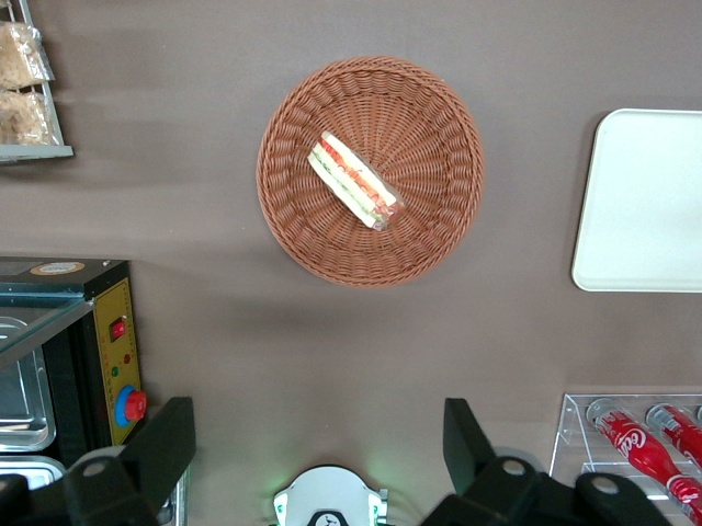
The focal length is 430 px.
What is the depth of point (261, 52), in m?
0.552
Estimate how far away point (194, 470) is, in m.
0.731
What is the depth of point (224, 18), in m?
0.539
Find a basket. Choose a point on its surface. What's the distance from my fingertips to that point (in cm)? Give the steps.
Where the fingertips would meet: at (322, 404), depth ≈ 16.3 cm
Basket: at (396, 114), depth ≈ 56.7 cm
Forward = object depth − fingertip depth = 56.7 − 16.3 = 40.4 cm
Right of the fingertips ≈ 6.9 cm
Down from the fingertips ≈ -25.9 cm
Total distance = √(forward² + right² + down²) = √(40.4² + 6.9² + (-25.9)²) = 48.5 cm
